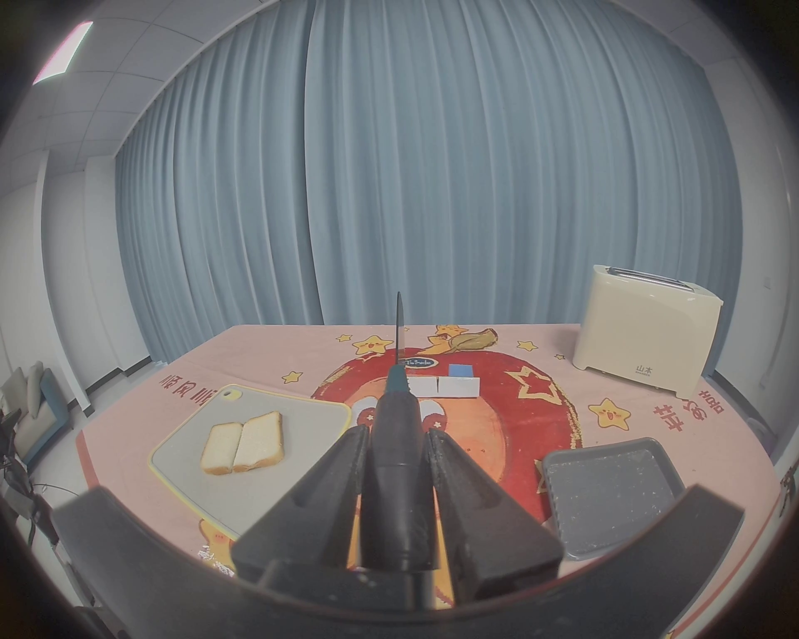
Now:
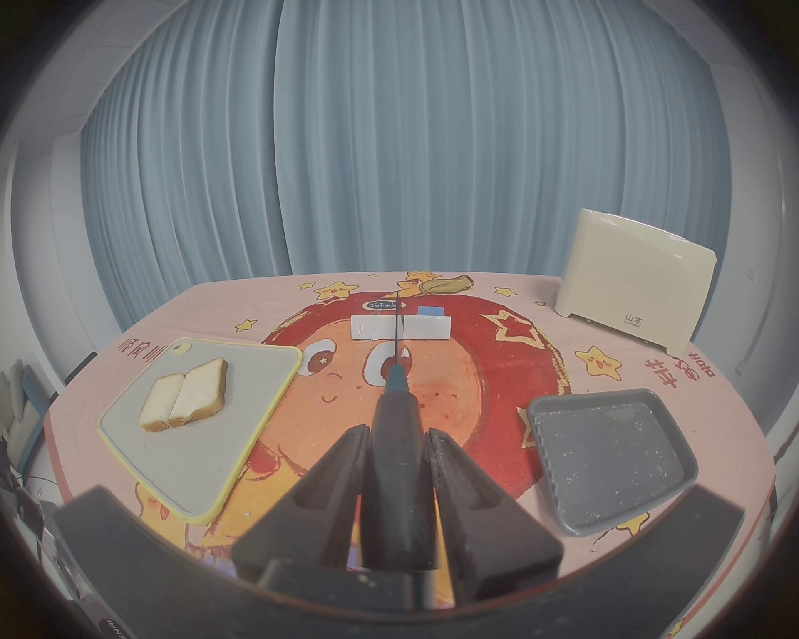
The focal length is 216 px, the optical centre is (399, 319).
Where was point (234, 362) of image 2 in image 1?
[287, 414]
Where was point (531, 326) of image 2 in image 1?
[550, 382]
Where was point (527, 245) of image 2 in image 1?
[547, 286]
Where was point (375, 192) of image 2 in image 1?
[401, 241]
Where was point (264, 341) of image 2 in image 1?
[313, 395]
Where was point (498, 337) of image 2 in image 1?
[521, 395]
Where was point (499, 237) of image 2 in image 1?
[519, 280]
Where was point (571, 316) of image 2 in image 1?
[587, 369]
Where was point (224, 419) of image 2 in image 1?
[285, 468]
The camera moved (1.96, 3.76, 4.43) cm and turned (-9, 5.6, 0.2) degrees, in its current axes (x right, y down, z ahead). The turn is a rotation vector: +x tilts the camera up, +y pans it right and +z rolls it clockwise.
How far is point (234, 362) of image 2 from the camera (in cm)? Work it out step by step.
In image 1: (287, 414)
Lens distortion: too large to triangulate
Depth ~ 21.3 cm
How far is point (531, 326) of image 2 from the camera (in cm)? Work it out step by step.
In image 1: (550, 382)
Lens distortion: too large to triangulate
Depth ~ 26.3 cm
